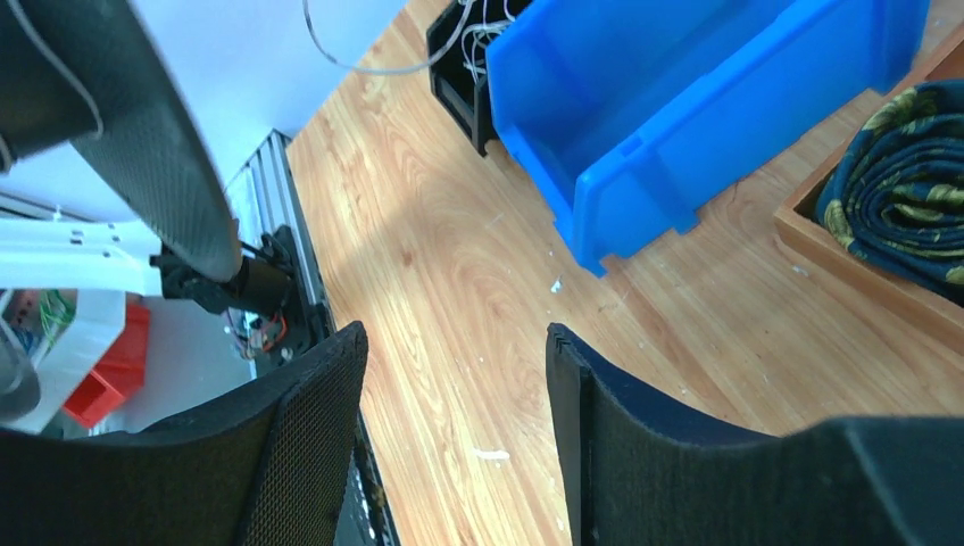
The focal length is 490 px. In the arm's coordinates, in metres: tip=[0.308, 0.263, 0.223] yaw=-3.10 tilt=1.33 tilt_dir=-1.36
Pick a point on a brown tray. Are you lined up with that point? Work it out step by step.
Brown tray: at (929, 312)
Going straight down, the gripper lands at: (657, 411)
Error right in the picture ≈ 0.135 m
Error up in the picture ≈ 0.028 m
Picture right, in the arm's axes = (cos(yaw), sin(yaw)) = (cos(-3.10), sin(-3.10)) = (-0.999, -0.042)
Picture up, in the arm's axes = (-sin(yaw), cos(yaw)) = (0.042, -0.999)
Move = error right × picture right + error up × picture up = 0.135 × (-0.999, -0.042) + 0.028 × (0.042, -0.999) = (-0.134, -0.034) m
New position = tip + move = (0.308, 0.263) + (-0.134, -0.034) = (0.174, 0.229) m
Length of the move = √((-0.134)² + (-0.034)²) = 0.138 m
Lined up (within 0.02 m)? 0.138 ≥ 0.02, so no
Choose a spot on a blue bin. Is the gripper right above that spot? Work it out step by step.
Blue bin: at (617, 97)
Going straight down, the gripper lands at: (657, 411)
Error right in the picture ≈ 0.004 m
Error up in the picture ≈ 0.247 m
Picture right, in the arm's axes = (cos(yaw), sin(yaw)) = (cos(-3.10), sin(-3.10)) = (-0.999, -0.042)
Picture up, in the arm's axes = (-sin(yaw), cos(yaw)) = (0.042, -0.999)
Move = error right × picture right + error up × picture up = 0.004 × (-0.999, -0.042) + 0.247 × (0.042, -0.999) = (0.006, -0.247) m
New position = tip + move = (0.308, 0.263) + (0.006, -0.247) = (0.314, 0.016) m
Length of the move = √(0.006² + (-0.247)²) = 0.247 m
Lined up (within 0.02 m)? 0.247 ≥ 0.02, so no
